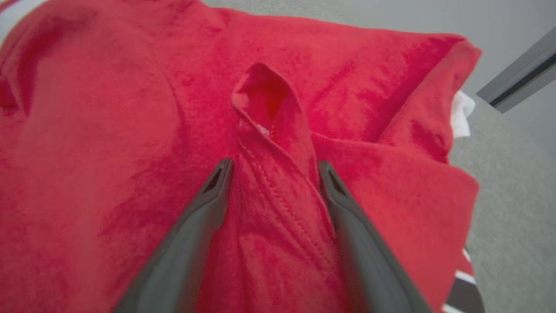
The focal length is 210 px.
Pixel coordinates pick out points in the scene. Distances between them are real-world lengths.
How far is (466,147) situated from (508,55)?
1.175 ft

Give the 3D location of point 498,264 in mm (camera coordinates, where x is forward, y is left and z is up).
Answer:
(111, -126, -63)

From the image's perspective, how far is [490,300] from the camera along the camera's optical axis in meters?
0.099

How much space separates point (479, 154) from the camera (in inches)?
6.35

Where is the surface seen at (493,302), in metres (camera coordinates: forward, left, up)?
(0.099, -0.111, -0.076)

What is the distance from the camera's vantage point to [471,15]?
35.2 centimetres

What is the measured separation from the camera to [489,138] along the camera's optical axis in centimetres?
18.0

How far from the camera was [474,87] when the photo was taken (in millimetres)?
405

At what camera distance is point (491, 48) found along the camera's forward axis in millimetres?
355

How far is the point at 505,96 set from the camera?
14.81 inches

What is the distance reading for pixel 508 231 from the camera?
0.414 ft

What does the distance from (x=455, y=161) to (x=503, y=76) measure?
0.391 m

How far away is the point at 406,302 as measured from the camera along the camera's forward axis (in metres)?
0.050

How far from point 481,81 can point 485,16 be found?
115 millimetres

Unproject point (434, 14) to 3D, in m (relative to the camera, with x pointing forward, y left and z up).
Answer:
(0.390, -0.305, 0.269)

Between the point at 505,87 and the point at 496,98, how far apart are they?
0.087ft
